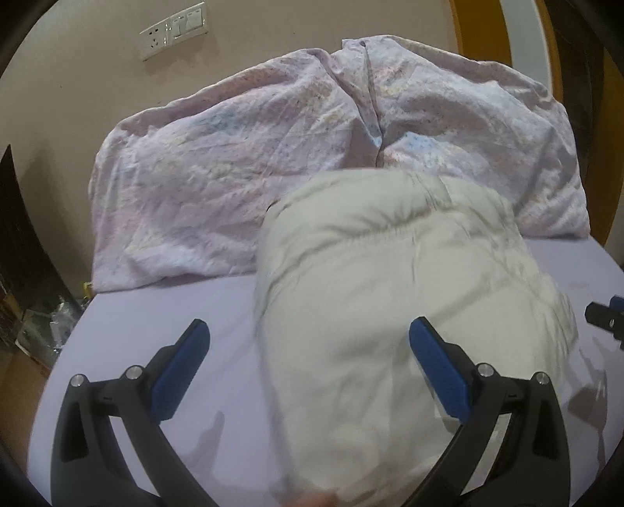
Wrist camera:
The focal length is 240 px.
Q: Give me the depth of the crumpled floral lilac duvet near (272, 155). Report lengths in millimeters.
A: Close to 306mm.
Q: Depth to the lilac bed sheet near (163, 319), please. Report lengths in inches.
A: Close to 11.0in.
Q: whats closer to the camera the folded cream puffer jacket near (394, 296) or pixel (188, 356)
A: Pixel (188, 356) is closer to the camera.
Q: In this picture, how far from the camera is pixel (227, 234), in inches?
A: Roughly 12.8in from the viewpoint.
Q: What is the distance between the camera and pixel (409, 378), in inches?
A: 3.9in.
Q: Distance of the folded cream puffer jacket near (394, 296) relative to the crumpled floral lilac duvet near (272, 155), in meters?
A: ~0.258m
